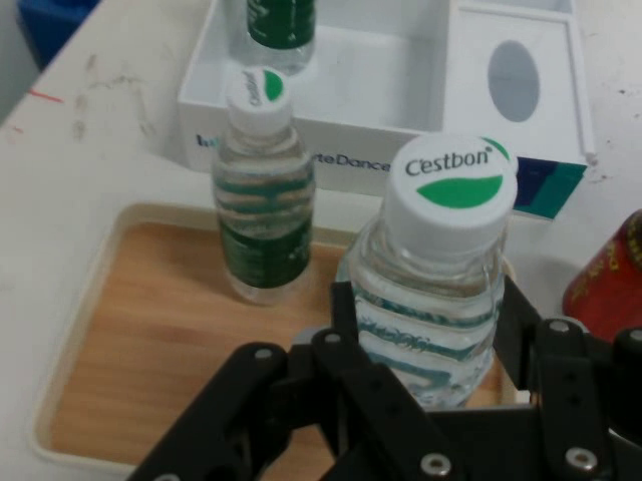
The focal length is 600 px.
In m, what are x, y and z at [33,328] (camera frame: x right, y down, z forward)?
(-0.191, 0.059, 0.407)

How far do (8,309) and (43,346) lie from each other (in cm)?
4.0

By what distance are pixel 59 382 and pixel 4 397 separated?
35mm

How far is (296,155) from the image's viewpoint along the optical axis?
1.057ft

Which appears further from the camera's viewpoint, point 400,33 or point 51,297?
point 400,33

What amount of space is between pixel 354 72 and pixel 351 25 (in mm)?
59

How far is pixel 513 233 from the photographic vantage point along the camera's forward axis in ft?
1.57

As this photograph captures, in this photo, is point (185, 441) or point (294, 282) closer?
point (185, 441)

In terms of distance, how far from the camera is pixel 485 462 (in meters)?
0.10

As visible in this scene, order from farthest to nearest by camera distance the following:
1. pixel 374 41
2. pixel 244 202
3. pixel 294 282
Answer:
pixel 374 41, pixel 294 282, pixel 244 202

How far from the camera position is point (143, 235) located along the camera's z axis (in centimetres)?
45.1

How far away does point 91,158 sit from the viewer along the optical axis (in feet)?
1.60

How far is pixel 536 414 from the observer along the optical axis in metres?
0.12

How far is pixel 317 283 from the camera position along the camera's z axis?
0.44 m

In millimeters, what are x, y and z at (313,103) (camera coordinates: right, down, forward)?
(-7, -117, 522)

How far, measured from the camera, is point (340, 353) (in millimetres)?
138

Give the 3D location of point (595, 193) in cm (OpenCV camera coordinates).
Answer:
(22.6, -3.8, 50.5)

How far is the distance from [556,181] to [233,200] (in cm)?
25.3

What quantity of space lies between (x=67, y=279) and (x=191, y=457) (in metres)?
0.36

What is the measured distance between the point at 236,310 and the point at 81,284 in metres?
0.11

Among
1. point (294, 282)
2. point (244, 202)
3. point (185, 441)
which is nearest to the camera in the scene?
point (185, 441)

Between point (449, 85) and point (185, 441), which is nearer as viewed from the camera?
point (185, 441)

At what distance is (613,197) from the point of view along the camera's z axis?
50.3cm
